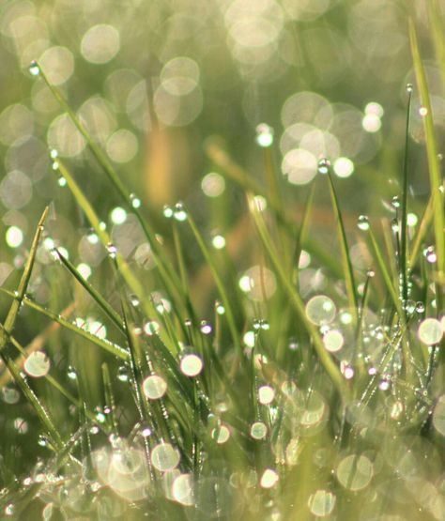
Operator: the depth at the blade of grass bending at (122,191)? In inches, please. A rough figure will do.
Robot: Looks like 9 in.
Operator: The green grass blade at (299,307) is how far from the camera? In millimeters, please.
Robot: Looks like 203 mm.
